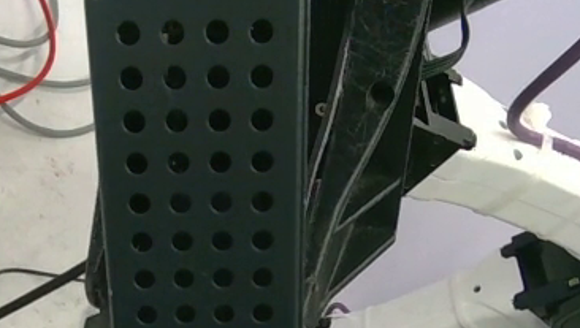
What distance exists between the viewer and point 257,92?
0.268 feet

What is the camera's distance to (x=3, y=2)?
67.6 cm

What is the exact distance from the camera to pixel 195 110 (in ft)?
0.266

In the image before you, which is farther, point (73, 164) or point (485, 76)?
point (485, 76)

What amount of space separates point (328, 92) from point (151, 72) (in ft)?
0.546

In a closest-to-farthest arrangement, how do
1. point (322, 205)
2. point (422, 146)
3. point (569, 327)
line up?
1. point (322, 205)
2. point (422, 146)
3. point (569, 327)

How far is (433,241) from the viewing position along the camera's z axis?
0.916 meters

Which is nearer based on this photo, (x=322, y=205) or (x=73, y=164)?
(x=322, y=205)

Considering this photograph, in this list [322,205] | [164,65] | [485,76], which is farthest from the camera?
[485,76]

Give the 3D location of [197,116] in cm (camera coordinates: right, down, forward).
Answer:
(-1.1, -0.5, 8.1)

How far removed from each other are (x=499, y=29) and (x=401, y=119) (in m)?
0.595

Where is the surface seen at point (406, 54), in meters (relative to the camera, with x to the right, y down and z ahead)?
(0.036, -0.033, 0.222)

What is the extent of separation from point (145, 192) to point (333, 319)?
0.591 meters

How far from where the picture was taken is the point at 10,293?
1.750 feet

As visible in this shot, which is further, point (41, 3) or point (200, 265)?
point (41, 3)

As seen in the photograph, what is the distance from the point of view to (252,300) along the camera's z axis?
87 millimetres

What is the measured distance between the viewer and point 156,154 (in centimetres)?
8.2

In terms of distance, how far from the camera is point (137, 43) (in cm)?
7.9

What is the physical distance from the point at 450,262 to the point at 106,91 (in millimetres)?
885

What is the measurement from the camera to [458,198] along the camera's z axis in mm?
411

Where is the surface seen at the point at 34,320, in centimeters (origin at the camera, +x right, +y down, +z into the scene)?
(-21.1, 12.8, 54.0)

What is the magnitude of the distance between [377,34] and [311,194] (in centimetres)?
5.3

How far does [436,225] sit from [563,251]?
0.399 m
